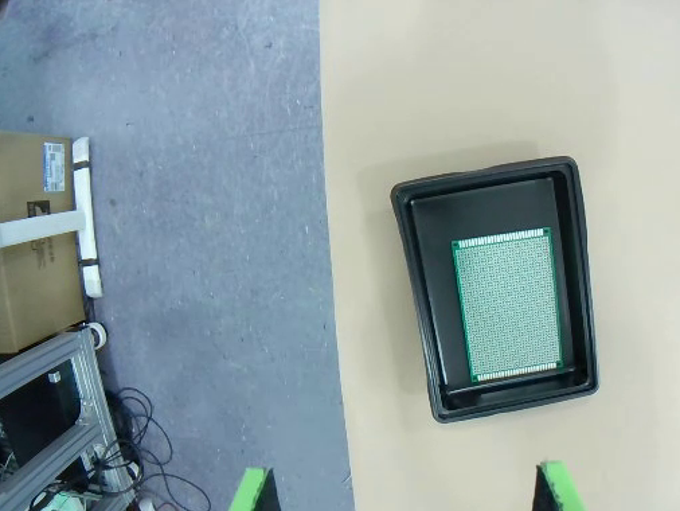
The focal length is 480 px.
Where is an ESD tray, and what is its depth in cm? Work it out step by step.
Position in the image: (419, 300)
Edge pixels: (415, 304), (587, 273)
Size in the image = sqrt((587 - 415)^2 + (304 - 273)^2) = 175 px
Real size ≈ 13.3 cm
Distance = focal length * real size / size in the image = 480 * 13.3 / 175 = 36.5 cm
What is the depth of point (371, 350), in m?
0.401
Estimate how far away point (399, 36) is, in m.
0.330
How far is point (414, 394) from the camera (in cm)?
41.2
